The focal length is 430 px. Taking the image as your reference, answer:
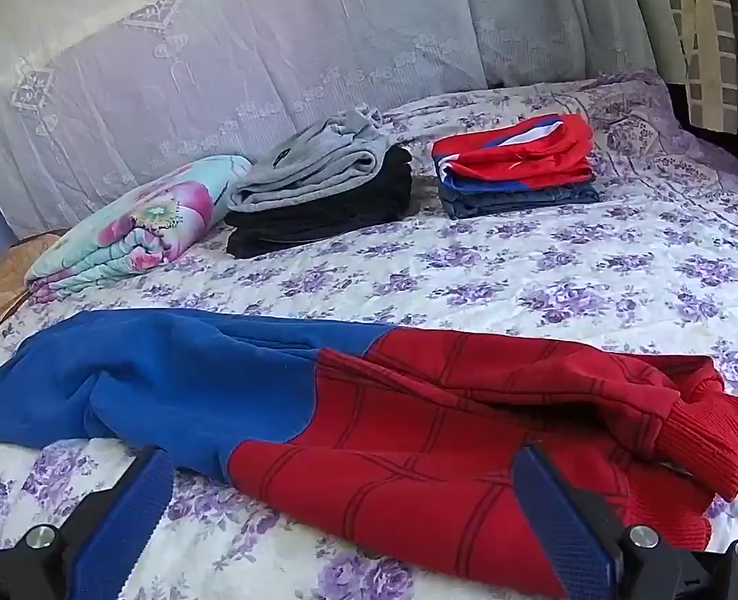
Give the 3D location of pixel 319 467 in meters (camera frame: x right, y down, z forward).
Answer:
(-0.023, 0.078, 0.186)

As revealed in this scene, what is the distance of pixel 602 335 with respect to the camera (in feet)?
0.871

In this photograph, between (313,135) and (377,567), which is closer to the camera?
(377,567)

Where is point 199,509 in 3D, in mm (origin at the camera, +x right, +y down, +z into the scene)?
(-92, 115, 200)

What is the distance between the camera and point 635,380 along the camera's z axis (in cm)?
15.3

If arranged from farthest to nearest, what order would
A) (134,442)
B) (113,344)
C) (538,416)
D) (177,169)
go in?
(177,169), (113,344), (134,442), (538,416)

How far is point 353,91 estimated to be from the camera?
86.8 cm

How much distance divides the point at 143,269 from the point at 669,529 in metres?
0.736

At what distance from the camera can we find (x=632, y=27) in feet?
2.307

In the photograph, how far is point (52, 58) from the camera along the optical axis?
78.9 cm

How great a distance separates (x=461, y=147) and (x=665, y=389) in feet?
1.772

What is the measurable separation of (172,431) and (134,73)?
1021 mm

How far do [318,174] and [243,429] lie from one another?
1.414 ft

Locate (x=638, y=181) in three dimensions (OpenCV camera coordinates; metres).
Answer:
(0.436, -0.196, 0.565)

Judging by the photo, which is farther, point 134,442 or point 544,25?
point 544,25

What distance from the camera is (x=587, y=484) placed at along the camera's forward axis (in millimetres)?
134

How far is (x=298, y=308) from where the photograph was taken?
41.5cm

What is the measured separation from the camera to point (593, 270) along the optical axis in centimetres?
35.3

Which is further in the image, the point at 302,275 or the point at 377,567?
the point at 302,275

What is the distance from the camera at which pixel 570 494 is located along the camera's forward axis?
0.078 m

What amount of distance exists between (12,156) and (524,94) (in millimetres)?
1410

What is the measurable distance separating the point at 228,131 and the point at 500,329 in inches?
34.67

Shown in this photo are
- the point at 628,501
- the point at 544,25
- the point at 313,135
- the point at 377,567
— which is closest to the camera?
the point at 628,501
